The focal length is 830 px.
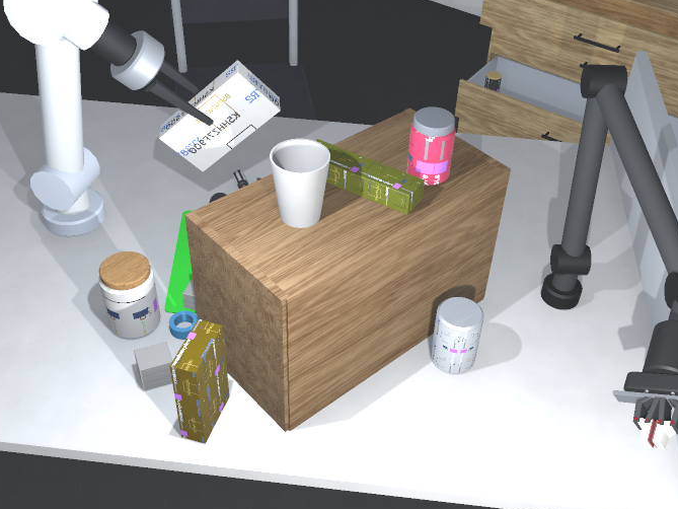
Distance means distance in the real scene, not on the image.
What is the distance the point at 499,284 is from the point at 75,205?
0.800m

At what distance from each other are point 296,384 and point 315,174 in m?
0.309

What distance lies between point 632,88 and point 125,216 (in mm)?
1062

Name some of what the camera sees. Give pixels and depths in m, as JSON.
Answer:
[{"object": "box", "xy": [229, 113], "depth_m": 1.326}, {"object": "block", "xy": [154, 365], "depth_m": 1.274}, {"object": "can", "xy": [456, 335], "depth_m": 1.279}]

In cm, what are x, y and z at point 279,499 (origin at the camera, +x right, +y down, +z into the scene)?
(-15.5, 63.2, 213.6)

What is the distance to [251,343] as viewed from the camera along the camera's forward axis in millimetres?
1200

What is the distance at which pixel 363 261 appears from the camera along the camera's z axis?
1135 mm

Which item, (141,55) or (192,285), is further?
(192,285)

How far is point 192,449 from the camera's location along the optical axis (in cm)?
122.4

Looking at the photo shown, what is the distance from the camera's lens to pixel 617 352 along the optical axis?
4.557ft

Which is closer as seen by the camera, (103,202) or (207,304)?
(207,304)

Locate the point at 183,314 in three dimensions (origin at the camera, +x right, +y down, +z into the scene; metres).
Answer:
(-0.263, 0.102, 1.401)

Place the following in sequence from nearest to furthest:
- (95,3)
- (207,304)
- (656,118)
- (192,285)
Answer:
(95,3) < (207,304) < (192,285) < (656,118)

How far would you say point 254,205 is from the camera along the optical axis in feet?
3.952

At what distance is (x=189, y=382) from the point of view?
1.140m

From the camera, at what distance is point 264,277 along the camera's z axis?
109.3 cm

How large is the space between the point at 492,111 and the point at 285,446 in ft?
6.068

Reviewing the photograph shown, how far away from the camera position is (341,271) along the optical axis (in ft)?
3.645
